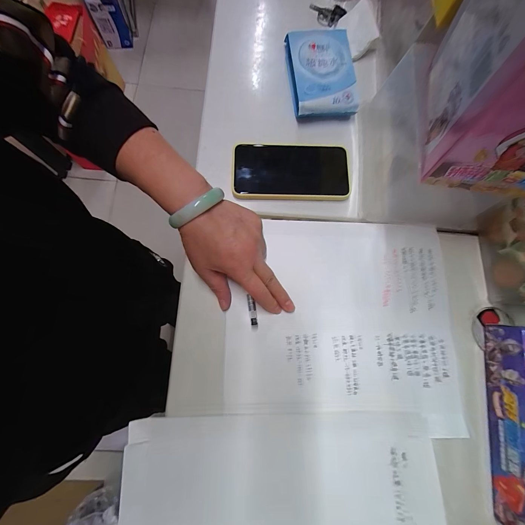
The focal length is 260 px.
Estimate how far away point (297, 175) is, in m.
0.343
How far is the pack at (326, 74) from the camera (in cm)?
37.6
